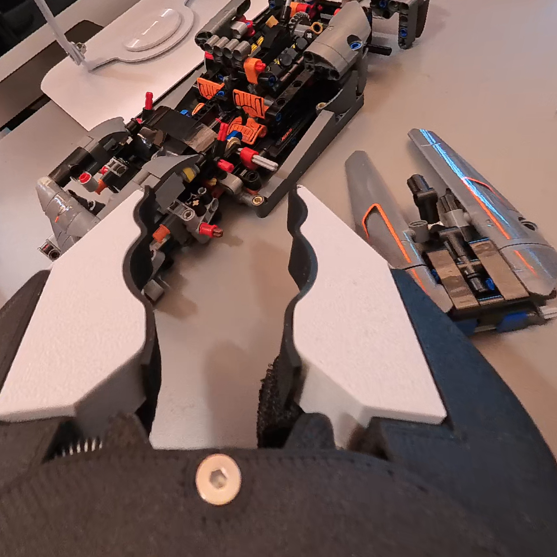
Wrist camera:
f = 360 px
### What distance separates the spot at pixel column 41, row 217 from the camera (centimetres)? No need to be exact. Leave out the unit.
24

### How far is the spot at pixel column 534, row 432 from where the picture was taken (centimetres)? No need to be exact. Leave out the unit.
7

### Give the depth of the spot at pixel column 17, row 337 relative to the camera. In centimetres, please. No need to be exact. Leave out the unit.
7

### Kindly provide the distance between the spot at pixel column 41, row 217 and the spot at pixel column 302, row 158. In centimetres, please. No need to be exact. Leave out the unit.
19

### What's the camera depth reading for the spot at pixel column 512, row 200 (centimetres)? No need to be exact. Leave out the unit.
18

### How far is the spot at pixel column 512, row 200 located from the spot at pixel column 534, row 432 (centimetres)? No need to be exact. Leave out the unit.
15

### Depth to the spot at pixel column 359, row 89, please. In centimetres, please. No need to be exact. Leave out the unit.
21

